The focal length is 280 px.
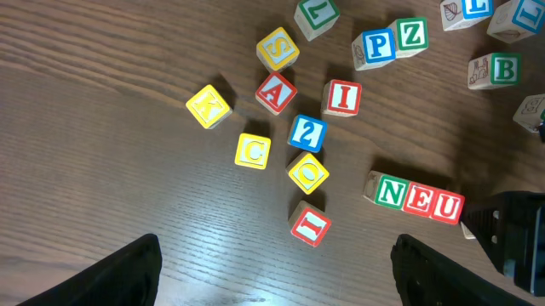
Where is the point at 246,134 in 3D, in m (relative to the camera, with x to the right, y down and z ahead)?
(-0.026, -0.017, 0.257)

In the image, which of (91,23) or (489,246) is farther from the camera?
(91,23)

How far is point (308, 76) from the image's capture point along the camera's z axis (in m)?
0.286

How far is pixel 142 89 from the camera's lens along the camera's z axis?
27.8 centimetres

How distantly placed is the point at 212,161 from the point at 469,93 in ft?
0.937

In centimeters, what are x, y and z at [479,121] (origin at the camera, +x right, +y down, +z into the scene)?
(22.5, -3.4, 30.0)

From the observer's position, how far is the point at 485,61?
0.891 feet

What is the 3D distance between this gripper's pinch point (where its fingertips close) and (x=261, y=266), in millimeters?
221

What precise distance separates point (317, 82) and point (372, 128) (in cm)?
7.7

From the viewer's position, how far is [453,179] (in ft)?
0.992

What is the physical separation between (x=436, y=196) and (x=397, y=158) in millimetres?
53

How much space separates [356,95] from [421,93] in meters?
0.087

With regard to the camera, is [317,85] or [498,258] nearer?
[498,258]

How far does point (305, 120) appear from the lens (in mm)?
259

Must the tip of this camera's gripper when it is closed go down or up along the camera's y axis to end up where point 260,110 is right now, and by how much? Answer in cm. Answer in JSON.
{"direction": "up", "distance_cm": 7.8}

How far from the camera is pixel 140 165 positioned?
0.927 ft

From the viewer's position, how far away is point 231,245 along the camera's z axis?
11.56 inches

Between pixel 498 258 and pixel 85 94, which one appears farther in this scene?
pixel 85 94

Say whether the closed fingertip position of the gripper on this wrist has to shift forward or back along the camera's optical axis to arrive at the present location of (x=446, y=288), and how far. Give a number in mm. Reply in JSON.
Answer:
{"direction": "back", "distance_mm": 32}

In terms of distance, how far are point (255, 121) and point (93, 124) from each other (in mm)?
164

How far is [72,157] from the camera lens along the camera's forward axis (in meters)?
0.278

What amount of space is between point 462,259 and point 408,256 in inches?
11.79

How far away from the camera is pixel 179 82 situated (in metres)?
0.279

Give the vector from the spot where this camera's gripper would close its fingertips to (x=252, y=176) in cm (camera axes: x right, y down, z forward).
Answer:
(-2.2, -0.9, 19.5)

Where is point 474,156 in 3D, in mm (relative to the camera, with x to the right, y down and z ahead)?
(221, 4, 302)
